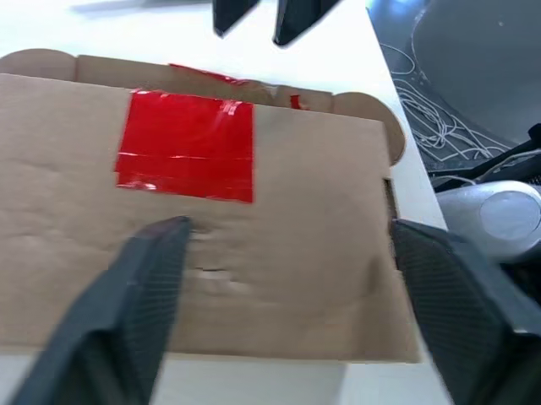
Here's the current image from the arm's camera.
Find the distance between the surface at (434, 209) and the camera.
18.4 cm.
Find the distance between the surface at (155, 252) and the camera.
7.5 cm.
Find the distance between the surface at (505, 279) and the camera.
6.4 cm.
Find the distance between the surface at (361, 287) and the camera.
9.6 cm.
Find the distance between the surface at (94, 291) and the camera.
6.3 cm.
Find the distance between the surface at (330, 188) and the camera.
10.9 cm.
